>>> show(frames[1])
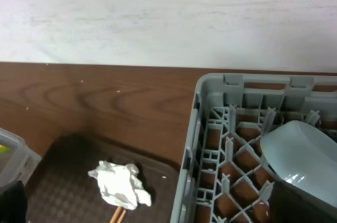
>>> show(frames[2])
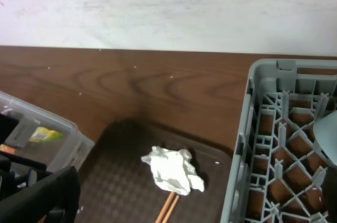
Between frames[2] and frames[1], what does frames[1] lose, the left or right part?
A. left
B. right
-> A
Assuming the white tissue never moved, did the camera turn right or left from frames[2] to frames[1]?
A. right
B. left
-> A
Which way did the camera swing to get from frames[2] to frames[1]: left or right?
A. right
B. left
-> A
